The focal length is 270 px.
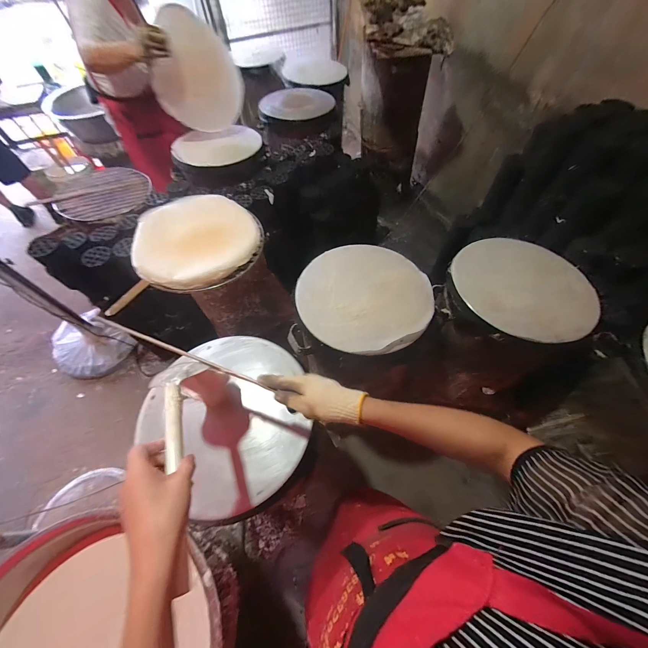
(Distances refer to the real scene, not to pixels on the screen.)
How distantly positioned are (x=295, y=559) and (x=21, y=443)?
4.722 ft

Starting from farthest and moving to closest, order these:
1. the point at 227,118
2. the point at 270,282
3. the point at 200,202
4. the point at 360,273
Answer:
the point at 227,118 > the point at 270,282 > the point at 200,202 > the point at 360,273

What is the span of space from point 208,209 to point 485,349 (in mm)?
1005

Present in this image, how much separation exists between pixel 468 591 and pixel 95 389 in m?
1.812

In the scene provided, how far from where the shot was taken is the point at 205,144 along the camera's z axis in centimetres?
129.6

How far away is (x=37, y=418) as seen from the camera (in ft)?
4.603

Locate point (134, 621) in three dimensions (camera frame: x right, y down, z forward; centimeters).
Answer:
(-16.3, 25.6, 23.6)

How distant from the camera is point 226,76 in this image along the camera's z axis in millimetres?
1224

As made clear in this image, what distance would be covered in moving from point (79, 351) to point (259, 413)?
1.557 meters

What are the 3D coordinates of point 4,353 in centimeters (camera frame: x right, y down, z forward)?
(-191.7, 17.6, 164.9)

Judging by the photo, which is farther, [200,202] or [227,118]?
[227,118]

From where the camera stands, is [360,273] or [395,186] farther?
[395,186]

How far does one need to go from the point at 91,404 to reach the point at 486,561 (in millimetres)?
1809

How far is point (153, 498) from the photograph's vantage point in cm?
28.6

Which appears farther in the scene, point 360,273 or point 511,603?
point 360,273

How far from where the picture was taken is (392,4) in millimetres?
1552

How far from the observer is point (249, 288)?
922 mm

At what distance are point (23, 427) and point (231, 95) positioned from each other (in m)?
1.915

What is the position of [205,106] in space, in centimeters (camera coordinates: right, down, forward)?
(-53.3, -98.2, 124.1)

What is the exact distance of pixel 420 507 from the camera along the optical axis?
1320 mm

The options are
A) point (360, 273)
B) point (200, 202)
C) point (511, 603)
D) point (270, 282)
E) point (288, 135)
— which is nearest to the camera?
point (511, 603)

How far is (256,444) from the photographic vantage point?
1.891 ft

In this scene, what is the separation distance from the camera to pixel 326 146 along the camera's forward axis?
1.399 meters
